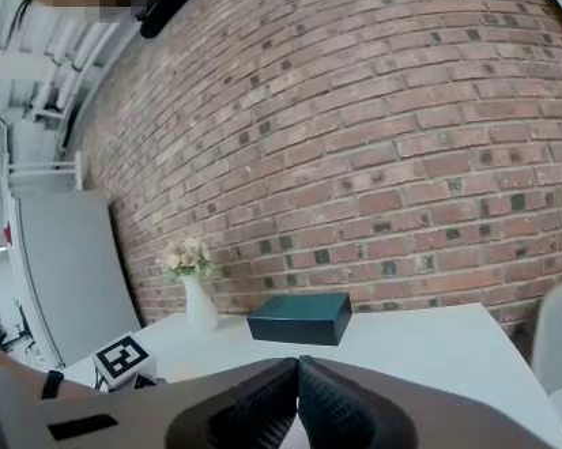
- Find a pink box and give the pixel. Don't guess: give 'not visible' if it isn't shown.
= not visible
- what depth is the spot at pixel (236, 166) at
Measure in cm. Leave out the unit.
= 69.1
- What's the as-the-crow-flies distance from the dark teal box located at (298, 319) to the spot at pixel (354, 222) (cm)? Leave out the unit. Don't guess: give 'not visible' if it isn't shown.
= 29.0
